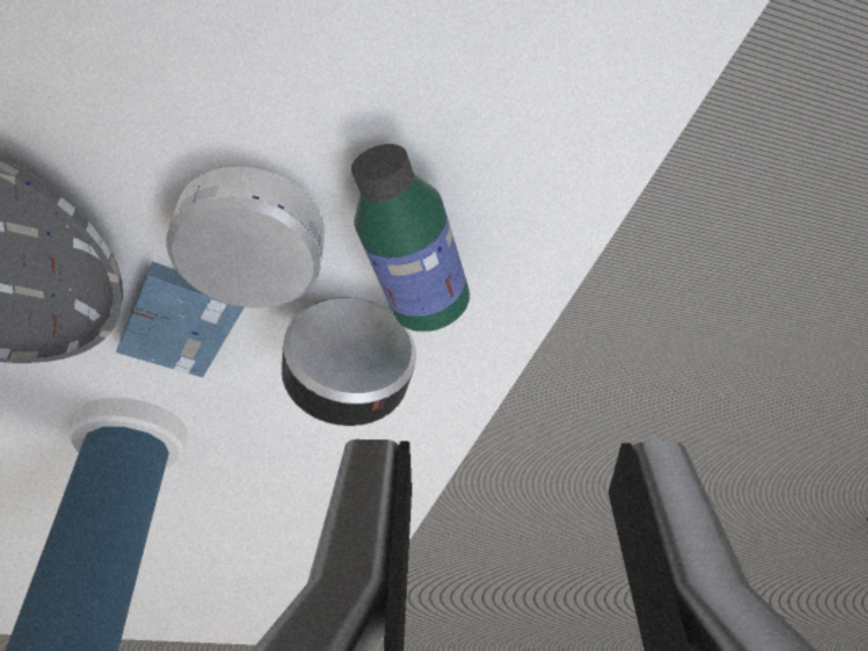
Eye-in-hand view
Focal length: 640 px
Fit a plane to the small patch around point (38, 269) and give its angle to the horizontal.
0 degrees

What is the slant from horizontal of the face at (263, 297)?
0 degrees

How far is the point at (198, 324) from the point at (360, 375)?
124 millimeters

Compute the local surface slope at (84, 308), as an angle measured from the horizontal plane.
27 degrees

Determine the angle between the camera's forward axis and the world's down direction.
49 degrees

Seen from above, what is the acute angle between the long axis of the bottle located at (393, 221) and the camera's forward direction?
12 degrees

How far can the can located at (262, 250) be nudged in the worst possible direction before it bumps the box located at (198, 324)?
20 millimeters

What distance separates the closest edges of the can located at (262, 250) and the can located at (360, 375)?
18 millimeters

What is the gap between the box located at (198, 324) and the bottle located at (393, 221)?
99 millimeters

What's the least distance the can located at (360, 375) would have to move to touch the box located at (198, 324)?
34 millimeters

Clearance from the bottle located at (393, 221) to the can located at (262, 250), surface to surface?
23 millimeters

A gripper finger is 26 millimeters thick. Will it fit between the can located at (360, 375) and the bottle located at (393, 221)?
no

